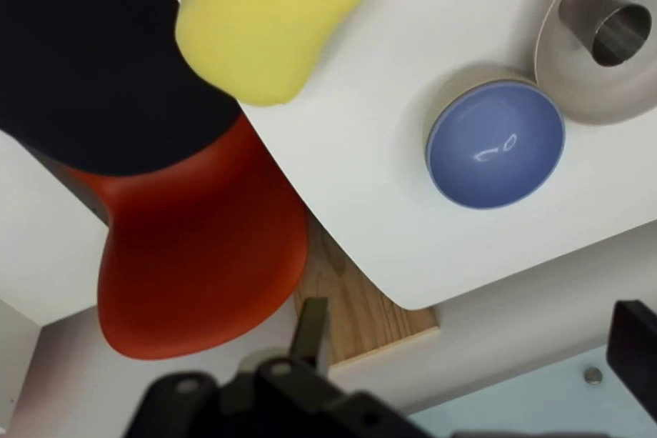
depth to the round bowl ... 62.5 cm.
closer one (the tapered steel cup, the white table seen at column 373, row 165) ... The tapered steel cup.
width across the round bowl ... 15.0 cm.
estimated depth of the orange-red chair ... 87.7 cm.
